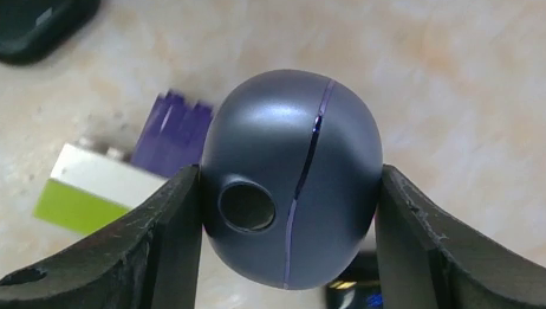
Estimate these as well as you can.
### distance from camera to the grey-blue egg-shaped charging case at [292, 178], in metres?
around 0.122 metres

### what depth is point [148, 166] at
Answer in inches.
around 10.3 inches

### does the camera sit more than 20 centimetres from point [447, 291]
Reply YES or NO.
NO

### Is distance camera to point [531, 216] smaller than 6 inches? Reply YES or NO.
NO

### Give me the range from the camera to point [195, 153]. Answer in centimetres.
around 26.4 centimetres

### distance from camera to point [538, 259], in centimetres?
around 32.9 centimetres

